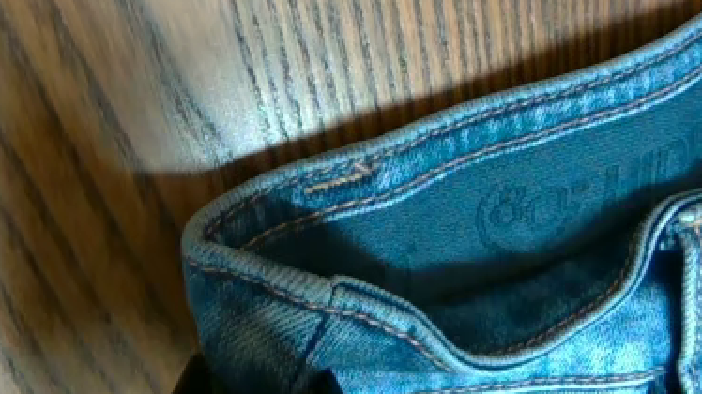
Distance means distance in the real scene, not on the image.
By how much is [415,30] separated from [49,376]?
0.260 feet

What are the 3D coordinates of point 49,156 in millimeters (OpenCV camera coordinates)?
(-41, -6, 79)

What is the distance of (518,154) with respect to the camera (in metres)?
0.115

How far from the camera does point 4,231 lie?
0.263 ft

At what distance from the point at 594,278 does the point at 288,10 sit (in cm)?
8.3

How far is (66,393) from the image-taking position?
0.094 meters

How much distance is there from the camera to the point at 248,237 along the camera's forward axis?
0.095 meters

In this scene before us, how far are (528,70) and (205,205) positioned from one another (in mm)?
61

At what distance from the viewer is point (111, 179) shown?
0.276 ft

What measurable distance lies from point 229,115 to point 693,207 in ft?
0.316

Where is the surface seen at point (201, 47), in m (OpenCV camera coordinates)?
(-0.021, -0.021, 0.083)

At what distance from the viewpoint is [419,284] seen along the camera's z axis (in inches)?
4.58

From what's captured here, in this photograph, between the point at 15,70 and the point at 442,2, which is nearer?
the point at 15,70

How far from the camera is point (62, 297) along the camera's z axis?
0.287 feet

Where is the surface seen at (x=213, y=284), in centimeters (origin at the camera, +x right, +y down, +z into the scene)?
(-2.1, 1.3, 8.9)

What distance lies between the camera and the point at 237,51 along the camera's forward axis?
8.6 centimetres

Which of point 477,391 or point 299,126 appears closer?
point 299,126

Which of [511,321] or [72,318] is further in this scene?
[511,321]

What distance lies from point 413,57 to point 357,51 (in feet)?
0.034

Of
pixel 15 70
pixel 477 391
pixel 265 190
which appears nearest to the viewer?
pixel 15 70

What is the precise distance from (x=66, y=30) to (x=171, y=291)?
43 mm

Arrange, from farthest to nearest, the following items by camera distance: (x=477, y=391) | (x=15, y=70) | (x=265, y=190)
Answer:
(x=477, y=391) → (x=265, y=190) → (x=15, y=70)

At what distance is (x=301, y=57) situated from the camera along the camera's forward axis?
0.297 feet
